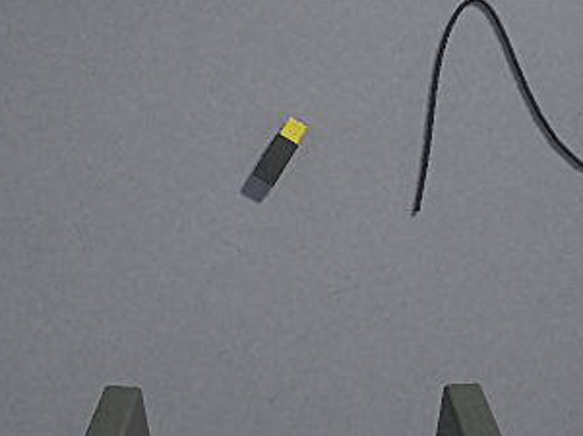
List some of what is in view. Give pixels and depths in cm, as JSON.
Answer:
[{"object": "plug", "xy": [279, 152], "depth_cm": 34.5}]

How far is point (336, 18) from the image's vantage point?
343 millimetres

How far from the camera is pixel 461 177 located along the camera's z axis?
355 millimetres

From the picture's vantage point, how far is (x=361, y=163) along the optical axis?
1.162ft

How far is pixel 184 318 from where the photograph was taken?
36.7 centimetres

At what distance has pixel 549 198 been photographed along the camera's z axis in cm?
35.6

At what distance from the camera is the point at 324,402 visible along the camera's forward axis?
374mm
